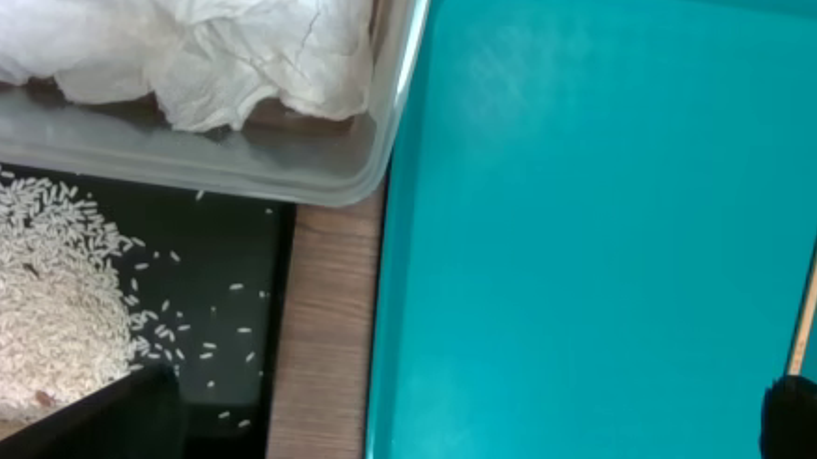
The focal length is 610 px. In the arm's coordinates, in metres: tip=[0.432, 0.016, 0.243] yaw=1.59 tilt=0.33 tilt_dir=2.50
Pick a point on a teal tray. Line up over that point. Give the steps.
Teal tray: pixel (633, 86)
Going straight down, the gripper lands at: (381, 162)
Error right in the picture: about 0.144 m
Error up in the picture: about 0.040 m
Picture right, in the arm's axes = (cos(yaw), sin(yaw)) = (cos(1.59), sin(1.59)) = (-0.019, 1.000)
Picture up, in the arm's axes = (-sin(yaw), cos(yaw)) = (-1.000, -0.019)
Move = error right * picture right + error up * picture up = 0.144 * (-0.019, 1.000) + 0.040 * (-1.000, -0.019) = (-0.043, 0.143) m
New position = tip + move = (0.432, 0.016) + (-0.043, 0.143) = (0.389, 0.159) m
Length of the move = sqrt((-0.043)^2 + 0.143^2) = 0.149 m
Lined up before moving (within 0.02 m)? 0.149 >= 0.02, so no
